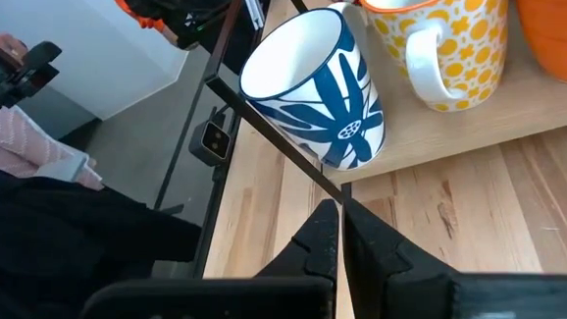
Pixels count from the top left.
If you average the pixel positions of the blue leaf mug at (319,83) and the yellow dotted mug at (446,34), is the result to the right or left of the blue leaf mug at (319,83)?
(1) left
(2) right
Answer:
(2)
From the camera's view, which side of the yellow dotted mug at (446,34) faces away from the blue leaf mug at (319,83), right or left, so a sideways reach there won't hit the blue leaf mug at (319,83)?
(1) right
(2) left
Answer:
(1)
